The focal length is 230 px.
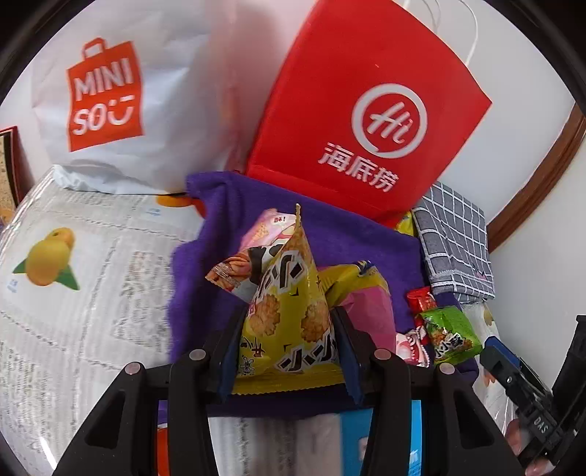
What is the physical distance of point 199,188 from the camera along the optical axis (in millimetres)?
196

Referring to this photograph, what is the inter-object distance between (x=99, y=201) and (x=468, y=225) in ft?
2.105

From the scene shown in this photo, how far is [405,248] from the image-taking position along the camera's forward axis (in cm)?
29.1

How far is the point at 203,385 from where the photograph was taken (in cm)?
6.3

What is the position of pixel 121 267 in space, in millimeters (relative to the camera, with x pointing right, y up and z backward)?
(-136, -11, -146)

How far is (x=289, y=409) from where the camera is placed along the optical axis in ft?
0.358

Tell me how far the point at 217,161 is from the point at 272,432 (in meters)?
0.248

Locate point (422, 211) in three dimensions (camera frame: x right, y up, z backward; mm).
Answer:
(206, 67, -300)

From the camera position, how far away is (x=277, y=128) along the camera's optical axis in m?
0.189

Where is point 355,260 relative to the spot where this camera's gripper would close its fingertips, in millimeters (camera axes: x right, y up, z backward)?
(79, 27, -128)

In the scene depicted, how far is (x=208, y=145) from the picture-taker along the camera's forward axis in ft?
0.617

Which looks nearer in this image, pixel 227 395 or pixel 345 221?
pixel 227 395

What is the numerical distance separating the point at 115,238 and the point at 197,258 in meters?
0.094

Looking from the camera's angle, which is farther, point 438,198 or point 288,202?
point 438,198

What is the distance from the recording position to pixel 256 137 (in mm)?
220

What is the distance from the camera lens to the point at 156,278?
0.155 m

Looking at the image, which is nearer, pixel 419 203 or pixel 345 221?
pixel 345 221

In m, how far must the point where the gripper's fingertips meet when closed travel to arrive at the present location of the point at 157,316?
0.096

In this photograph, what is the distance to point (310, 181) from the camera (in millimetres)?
240

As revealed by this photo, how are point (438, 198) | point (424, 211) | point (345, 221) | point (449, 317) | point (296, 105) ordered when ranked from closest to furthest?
point (296, 105) → point (449, 317) → point (345, 221) → point (424, 211) → point (438, 198)

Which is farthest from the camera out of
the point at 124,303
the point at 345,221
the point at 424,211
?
the point at 424,211

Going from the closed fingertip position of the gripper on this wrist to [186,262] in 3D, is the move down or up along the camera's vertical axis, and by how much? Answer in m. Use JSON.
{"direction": "up", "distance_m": 0.029}

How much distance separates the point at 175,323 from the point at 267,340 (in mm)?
65

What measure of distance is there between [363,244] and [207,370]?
0.248 metres

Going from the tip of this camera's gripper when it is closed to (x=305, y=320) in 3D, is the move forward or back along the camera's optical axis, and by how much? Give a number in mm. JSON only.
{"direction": "back", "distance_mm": 45}

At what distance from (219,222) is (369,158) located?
16.6 centimetres

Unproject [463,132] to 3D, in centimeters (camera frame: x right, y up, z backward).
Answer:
(20.6, 14.4, -17.6)
